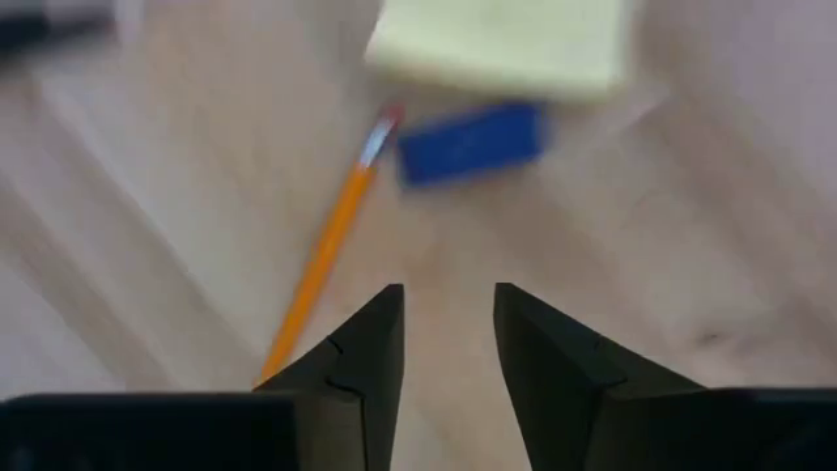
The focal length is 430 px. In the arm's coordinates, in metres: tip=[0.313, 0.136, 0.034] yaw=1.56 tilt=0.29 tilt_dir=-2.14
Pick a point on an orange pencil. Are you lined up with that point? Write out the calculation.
Orange pencil: pixel (315, 275)
Going straight down, the gripper lands at: (475, 261)
Error right in the image ≈ -0.059 m
Error up in the image ≈ -0.009 m
Image right, in the arm's axes = (cos(yaw), sin(yaw)) = (cos(1.56), sin(1.56)) = (0.011, 1.000)
Image up, in the arm's axes = (-sin(yaw), cos(yaw)) = (-1.000, 0.011)
Move = error right × image right + error up × image up = -0.059 × (0.011, 1.000) + (-0.009) × (-1.000, 0.011) = (0.008, -0.059) m
New position = tip + move = (0.313, 0.136) + (0.008, -0.059) = (0.321, 0.077) m
Distance to move = √(0.008² + (-0.059)²) = 0.060 m
Lined up (within 0.02 m)? 0.060 ≥ 0.02, so no
